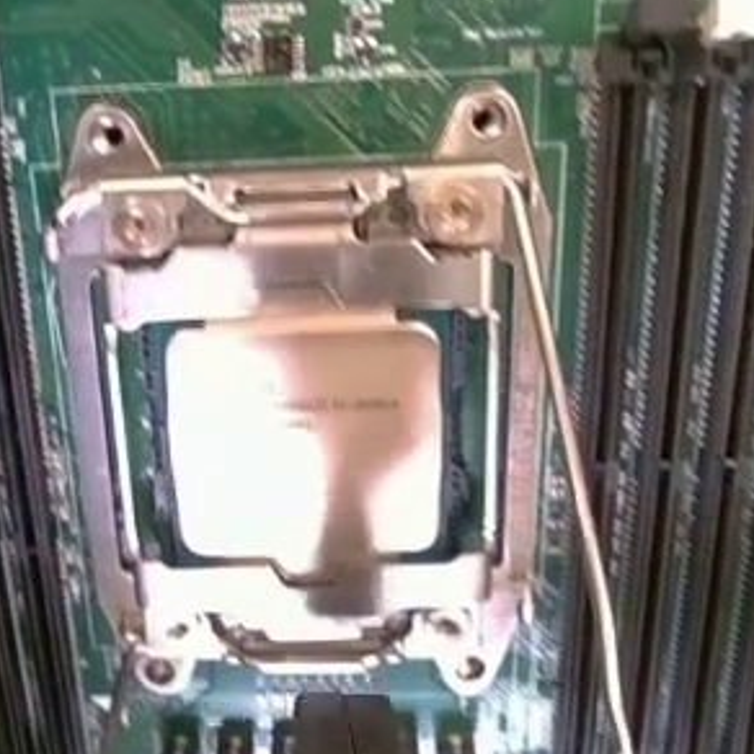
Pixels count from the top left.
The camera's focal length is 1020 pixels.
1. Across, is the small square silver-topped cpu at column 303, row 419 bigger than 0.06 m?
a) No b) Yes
a)
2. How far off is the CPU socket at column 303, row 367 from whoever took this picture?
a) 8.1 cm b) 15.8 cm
b)
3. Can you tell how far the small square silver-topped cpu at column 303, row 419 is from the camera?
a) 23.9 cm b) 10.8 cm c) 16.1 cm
c)
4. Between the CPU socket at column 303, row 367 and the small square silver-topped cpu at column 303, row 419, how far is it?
0.8 cm
